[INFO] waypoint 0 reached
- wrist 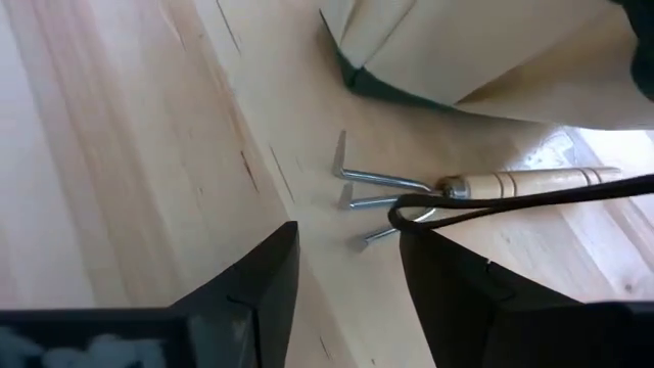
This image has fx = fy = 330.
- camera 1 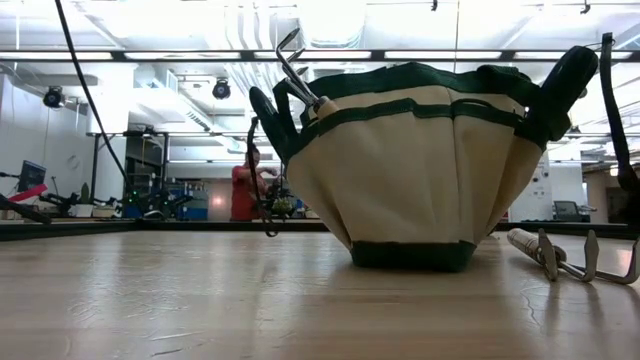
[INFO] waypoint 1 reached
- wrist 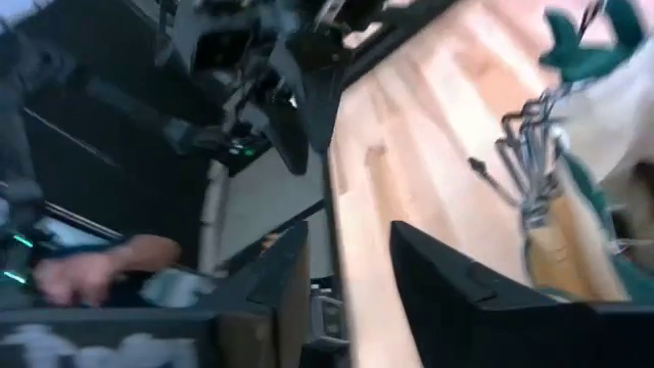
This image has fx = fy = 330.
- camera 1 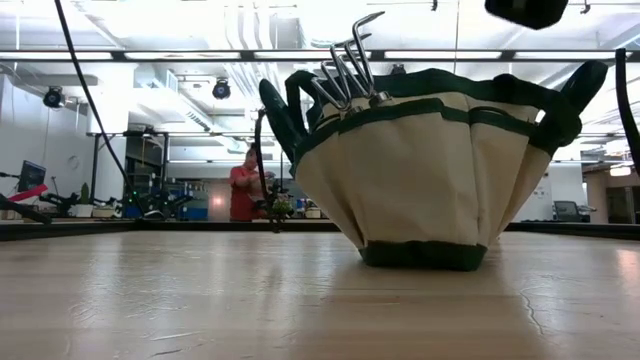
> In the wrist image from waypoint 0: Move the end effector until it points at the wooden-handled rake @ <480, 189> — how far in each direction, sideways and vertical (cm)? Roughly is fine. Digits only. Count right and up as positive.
[6, 0]
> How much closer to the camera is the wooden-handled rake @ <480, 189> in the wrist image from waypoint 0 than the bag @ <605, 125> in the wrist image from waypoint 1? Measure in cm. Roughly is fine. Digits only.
4
